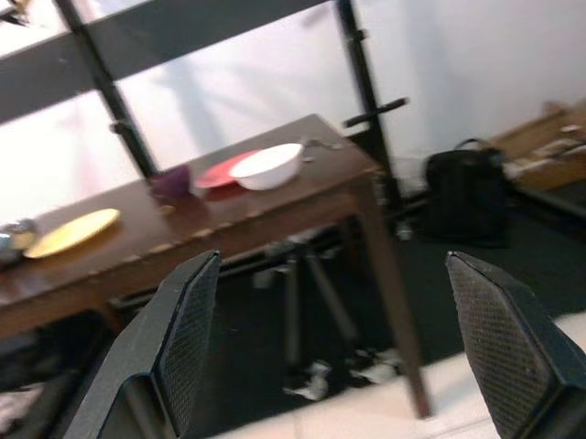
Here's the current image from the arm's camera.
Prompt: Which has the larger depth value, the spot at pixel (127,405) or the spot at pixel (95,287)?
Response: spot at pixel (95,287)

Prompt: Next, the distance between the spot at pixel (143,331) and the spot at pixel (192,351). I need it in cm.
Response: 1.3

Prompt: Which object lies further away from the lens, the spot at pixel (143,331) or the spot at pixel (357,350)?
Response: spot at pixel (357,350)

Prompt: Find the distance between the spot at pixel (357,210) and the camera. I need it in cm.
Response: 61.4

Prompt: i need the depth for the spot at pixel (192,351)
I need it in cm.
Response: 8.3

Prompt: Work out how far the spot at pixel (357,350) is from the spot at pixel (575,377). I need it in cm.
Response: 92.6

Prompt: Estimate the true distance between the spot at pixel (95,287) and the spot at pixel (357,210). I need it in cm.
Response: 46.0

